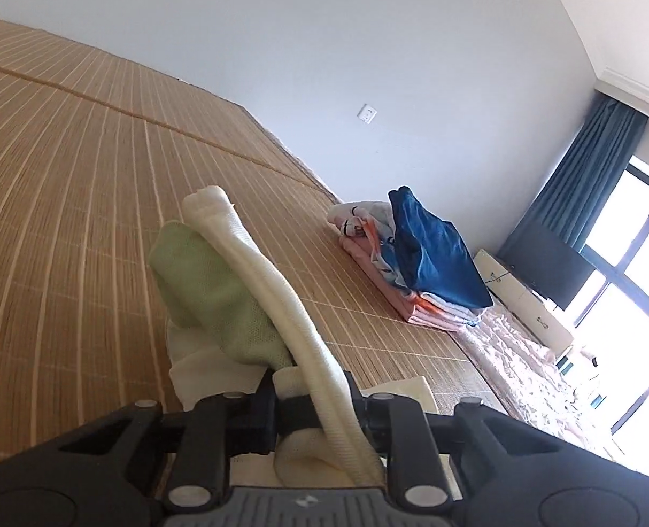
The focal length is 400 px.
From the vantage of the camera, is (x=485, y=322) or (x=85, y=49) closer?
(x=85, y=49)

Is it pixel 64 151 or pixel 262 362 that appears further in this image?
pixel 64 151

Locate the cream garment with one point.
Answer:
(257, 291)

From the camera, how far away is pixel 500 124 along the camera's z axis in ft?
8.063

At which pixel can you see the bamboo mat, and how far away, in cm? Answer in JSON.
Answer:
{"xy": [16, 190], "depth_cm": 29.7}

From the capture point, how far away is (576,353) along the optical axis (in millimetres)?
2272

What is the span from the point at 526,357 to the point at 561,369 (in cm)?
66.2

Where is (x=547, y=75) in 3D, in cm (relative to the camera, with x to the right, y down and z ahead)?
(165.5, -140.7, 238.8)

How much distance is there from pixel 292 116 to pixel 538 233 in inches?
90.93

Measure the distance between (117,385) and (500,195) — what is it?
311.3 cm

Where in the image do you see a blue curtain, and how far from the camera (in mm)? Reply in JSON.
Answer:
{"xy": [578, 173], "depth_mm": 2871}

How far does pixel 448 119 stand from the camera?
7.397 feet

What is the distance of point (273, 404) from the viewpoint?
10.6 centimetres

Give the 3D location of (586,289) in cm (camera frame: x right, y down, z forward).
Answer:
(223.5, 19.4, 286.8)

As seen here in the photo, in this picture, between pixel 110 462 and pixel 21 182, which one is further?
pixel 21 182

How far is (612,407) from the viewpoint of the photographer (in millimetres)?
2495

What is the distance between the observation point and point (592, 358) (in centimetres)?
222.8

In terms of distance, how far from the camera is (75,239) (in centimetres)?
30.1

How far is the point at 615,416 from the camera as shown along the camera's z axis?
8.066ft

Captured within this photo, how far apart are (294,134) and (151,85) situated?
2.985 feet
